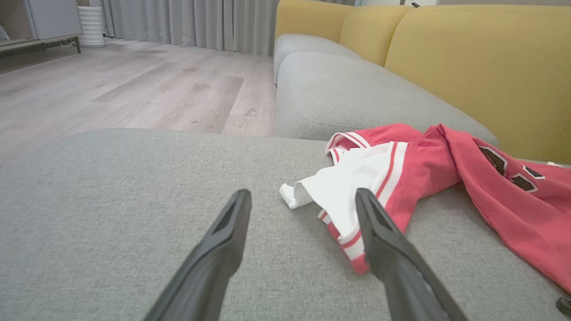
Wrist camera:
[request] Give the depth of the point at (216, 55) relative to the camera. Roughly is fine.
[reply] Approximately 3.07 m.
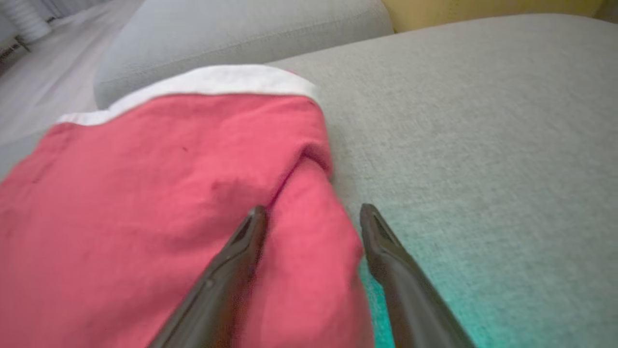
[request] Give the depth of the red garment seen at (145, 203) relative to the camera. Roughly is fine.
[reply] Approximately 0.10 m.
